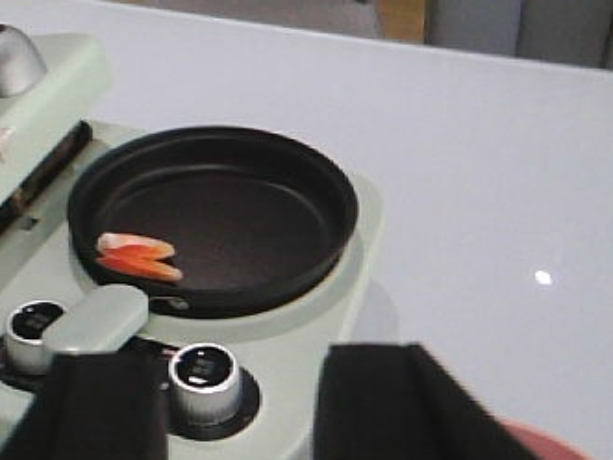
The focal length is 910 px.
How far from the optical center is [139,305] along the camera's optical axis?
1.359 feet

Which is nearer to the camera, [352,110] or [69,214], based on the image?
[69,214]

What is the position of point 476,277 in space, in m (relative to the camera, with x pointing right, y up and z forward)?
(0.106, -0.029, 0.591)

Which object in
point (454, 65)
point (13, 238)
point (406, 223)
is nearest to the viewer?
point (13, 238)

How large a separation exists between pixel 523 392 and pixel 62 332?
257 millimetres

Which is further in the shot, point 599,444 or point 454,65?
point 454,65

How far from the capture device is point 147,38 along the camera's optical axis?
0.86 meters

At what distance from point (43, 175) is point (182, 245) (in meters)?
0.11

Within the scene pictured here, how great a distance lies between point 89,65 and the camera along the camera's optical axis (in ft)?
1.77

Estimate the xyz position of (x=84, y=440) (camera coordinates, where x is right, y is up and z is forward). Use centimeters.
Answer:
(-2.4, -2.3, 9.9)

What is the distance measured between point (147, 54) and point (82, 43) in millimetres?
286

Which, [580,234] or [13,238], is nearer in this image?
[13,238]

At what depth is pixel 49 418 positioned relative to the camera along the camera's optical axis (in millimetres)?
103

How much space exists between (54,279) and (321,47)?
0.45 metres

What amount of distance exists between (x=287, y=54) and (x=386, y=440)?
76.7 centimetres

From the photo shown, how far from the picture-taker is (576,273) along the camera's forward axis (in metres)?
0.60

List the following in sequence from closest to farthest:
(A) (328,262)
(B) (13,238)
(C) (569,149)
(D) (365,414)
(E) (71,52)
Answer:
(D) (365,414) → (A) (328,262) → (B) (13,238) → (E) (71,52) → (C) (569,149)

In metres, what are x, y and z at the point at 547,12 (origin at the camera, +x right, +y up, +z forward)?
(0.324, 0.295, 1.257)

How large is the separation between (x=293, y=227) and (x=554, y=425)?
0.17 m

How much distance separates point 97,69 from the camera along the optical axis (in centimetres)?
54.9

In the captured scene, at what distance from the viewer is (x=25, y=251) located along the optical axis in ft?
1.62

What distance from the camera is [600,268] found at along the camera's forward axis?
608 mm

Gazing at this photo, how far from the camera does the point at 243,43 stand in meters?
0.85
